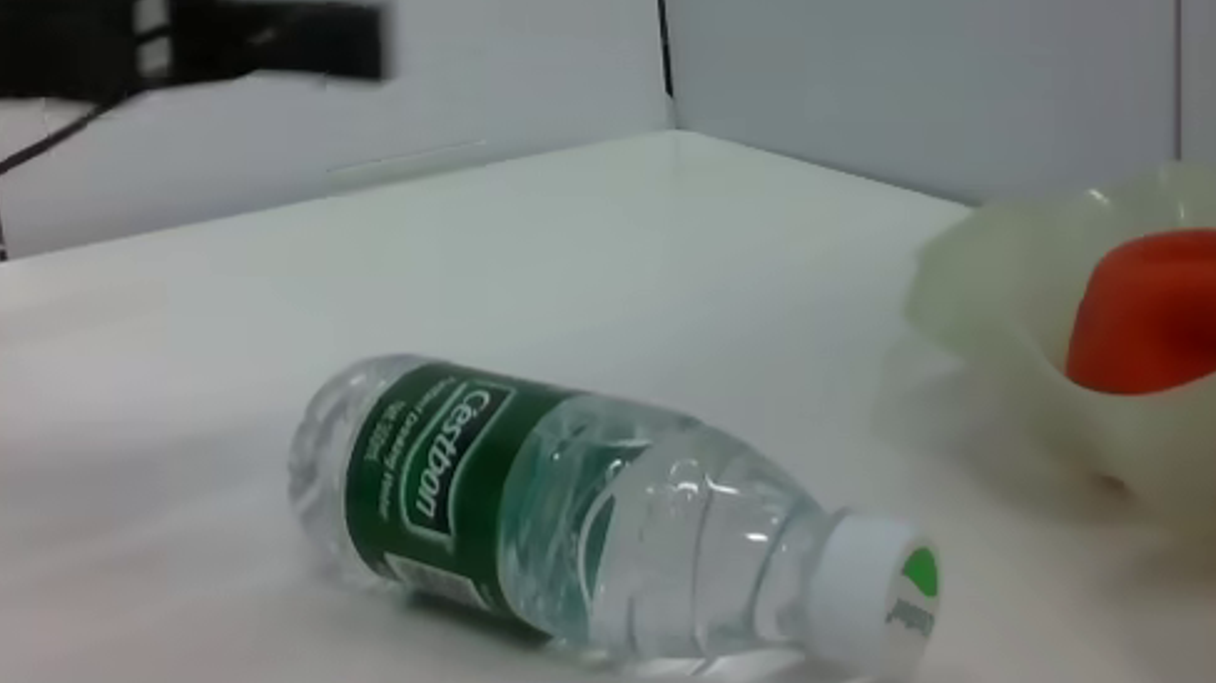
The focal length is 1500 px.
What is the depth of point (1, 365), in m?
0.63
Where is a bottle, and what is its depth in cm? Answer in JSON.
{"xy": [599, 517], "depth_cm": 35.2}
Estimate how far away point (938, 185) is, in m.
0.77
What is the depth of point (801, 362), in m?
0.56
